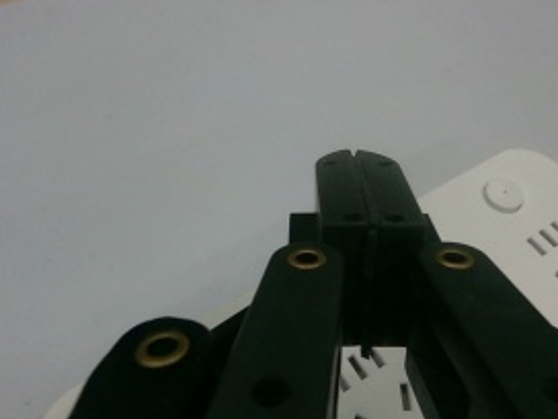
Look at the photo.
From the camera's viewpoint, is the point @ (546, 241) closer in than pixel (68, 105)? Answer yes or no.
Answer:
Yes
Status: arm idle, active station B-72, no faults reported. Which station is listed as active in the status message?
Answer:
Station B-72.
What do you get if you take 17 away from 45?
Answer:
Taking 17 away from 45 leaves 28.
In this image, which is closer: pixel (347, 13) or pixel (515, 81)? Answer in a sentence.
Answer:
Pixel (515, 81) is in front.
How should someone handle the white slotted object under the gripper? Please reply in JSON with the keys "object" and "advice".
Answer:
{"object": "white slotted plastic-looking object", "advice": "Grip it gently by its outer edges and avoid pushing anything into the slots."}
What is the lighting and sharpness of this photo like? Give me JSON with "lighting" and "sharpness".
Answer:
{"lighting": "dim and soft", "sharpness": "somewhat soft and grainy"}
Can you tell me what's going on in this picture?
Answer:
A black gripper with its jaws closed is held over a white, rounded-corner object with slots, which rests on a plain pale grey surface.
